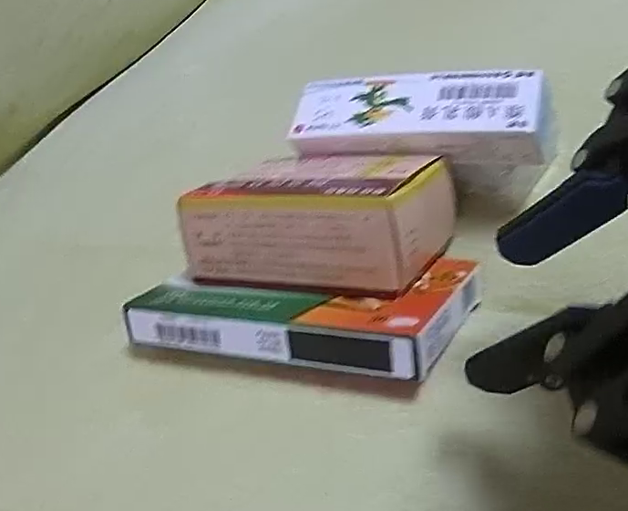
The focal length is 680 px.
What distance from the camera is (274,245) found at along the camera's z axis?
0.289 meters

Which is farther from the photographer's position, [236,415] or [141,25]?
[141,25]

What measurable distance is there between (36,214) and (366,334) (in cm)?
32.2

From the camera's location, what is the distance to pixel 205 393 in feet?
0.922

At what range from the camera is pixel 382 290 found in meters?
0.271

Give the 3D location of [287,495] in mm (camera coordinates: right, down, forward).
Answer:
(-9, 84, 228)

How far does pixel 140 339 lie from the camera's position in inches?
12.19

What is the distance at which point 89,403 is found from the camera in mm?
298

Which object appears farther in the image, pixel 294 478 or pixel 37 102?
pixel 37 102

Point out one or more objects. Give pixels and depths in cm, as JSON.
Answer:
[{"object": "yellow-green sofa seat", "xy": [290, 508], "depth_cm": 22.4}]

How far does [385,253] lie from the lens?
26.7cm

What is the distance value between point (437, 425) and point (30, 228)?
0.343m

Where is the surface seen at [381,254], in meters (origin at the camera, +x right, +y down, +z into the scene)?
(0.026, -0.001, 0.267)

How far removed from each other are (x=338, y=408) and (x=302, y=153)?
0.467 feet

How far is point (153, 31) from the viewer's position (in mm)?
655

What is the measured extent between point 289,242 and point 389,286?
0.152ft

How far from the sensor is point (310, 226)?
277 mm

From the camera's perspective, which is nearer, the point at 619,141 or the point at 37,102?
the point at 619,141
